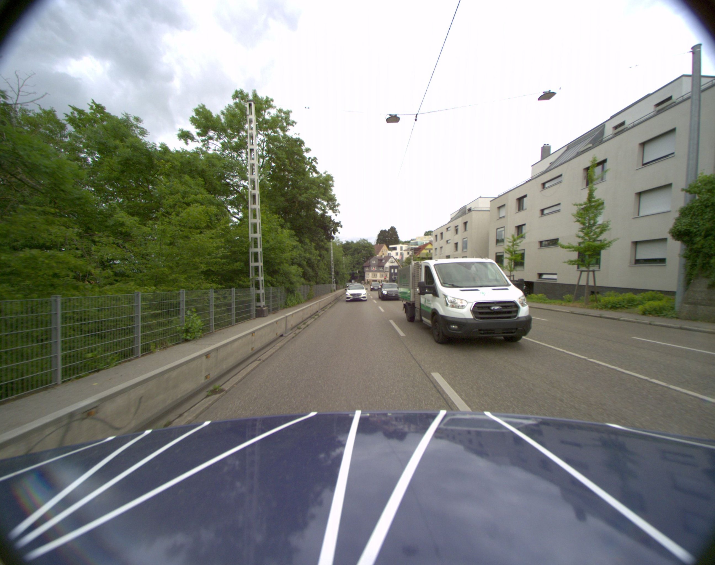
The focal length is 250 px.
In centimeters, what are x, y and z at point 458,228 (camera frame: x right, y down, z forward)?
(1689, -959, 4271)

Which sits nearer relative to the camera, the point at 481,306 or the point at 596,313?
the point at 481,306

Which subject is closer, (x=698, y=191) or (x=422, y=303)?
(x=422, y=303)

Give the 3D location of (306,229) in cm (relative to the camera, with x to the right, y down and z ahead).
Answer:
(-491, -528, 2372)

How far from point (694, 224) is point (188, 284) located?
1750 cm

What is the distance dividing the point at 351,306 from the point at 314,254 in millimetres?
5302

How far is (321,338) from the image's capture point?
771cm

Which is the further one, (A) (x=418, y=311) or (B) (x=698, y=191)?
(B) (x=698, y=191)

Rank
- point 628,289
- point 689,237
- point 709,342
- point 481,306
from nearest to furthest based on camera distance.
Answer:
point 481,306 < point 709,342 < point 689,237 < point 628,289

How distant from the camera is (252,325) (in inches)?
371

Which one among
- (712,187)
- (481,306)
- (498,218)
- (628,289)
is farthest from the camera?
(498,218)

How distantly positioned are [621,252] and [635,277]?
1.74 metres

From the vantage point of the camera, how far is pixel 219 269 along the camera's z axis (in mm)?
10092

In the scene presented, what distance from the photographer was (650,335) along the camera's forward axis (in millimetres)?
7699

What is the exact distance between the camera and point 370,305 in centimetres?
1790

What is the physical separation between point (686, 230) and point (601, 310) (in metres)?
4.80

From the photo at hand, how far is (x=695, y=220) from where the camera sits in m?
8.61

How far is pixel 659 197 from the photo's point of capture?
13.8 metres

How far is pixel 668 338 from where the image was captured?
7.30 metres

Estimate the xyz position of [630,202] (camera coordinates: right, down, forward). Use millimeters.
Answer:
(16203, -4957, 14964)

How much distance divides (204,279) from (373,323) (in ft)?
24.7

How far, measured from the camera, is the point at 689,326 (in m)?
8.54

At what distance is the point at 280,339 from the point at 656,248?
20243 mm
